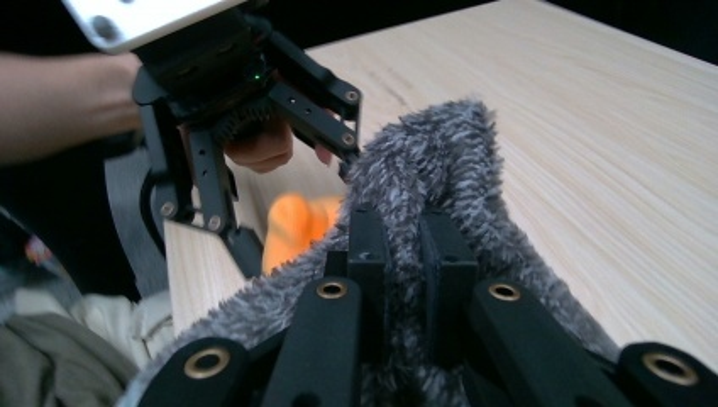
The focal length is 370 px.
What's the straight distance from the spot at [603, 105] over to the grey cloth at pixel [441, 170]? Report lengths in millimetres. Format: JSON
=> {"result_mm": 376}
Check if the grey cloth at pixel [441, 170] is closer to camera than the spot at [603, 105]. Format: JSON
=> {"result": true}
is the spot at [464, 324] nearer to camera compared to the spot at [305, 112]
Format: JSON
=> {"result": true}
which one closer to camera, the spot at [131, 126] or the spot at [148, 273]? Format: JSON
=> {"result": "spot at [131, 126]"}
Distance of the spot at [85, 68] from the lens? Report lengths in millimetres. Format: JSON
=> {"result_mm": 260}
